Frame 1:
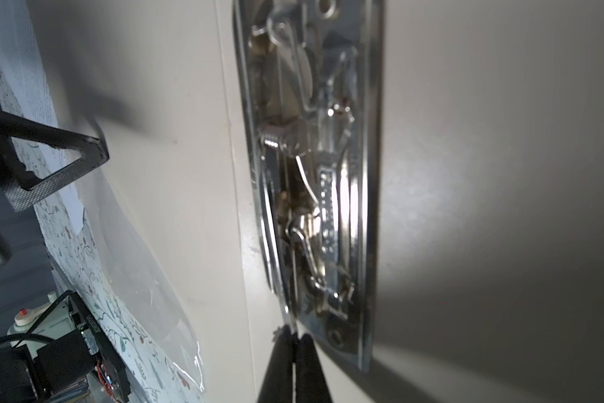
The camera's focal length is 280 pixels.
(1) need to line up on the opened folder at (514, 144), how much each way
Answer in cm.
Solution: Right 3.9 cm; up 7.3 cm
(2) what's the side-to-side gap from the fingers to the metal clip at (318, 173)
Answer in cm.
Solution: Right 0.7 cm
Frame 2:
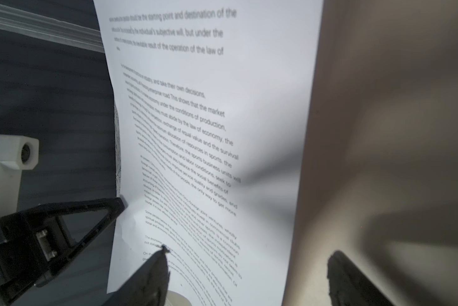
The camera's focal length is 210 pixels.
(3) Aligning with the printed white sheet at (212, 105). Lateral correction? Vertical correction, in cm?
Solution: Left 1.6 cm; up 5.6 cm
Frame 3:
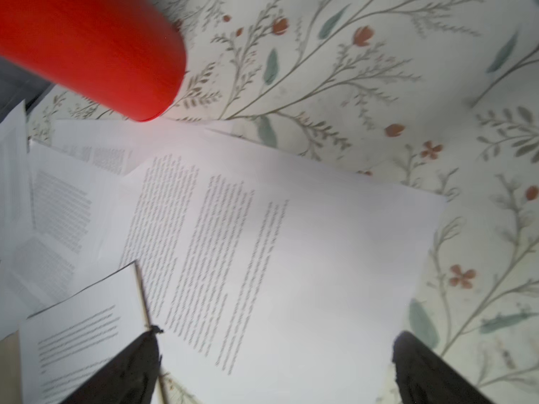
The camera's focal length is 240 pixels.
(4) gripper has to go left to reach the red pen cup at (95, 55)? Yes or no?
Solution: Yes
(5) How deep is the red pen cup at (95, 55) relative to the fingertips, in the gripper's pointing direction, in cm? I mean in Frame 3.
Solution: 15.7 cm
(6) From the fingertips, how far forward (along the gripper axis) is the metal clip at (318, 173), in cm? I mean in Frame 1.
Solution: 0.8 cm
